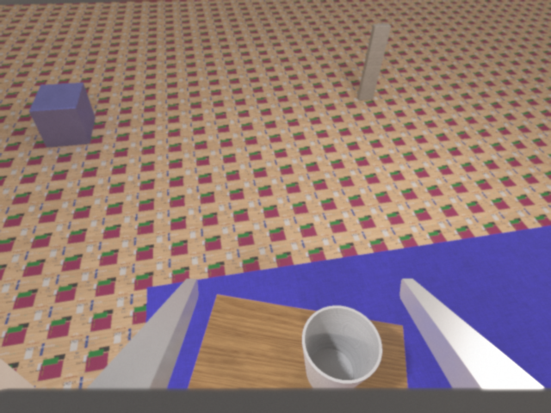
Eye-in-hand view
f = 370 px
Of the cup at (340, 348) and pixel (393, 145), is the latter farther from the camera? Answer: Yes.
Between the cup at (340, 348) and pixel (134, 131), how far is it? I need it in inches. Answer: 89.5 inches.
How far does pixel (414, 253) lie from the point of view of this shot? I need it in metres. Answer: 0.632 metres.
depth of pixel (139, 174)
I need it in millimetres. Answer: 2139 millimetres.
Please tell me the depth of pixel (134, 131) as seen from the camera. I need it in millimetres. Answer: 2426 millimetres.
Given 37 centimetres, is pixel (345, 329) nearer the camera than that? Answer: No.
